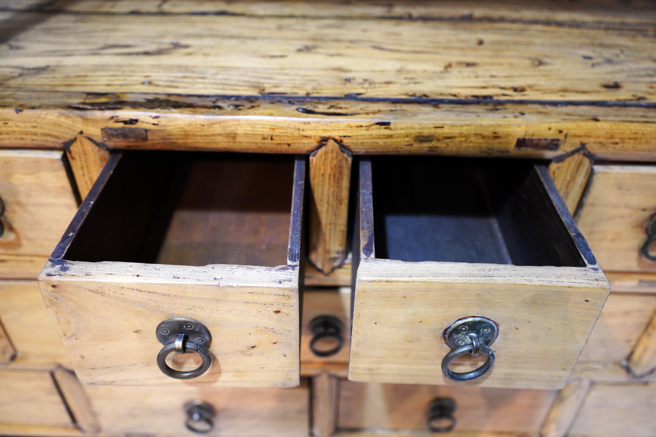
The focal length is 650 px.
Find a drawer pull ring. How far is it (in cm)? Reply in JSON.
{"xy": [469, 344], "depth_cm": 50.2}
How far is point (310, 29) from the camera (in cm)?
71.9
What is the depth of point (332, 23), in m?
0.735
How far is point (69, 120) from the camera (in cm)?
56.0
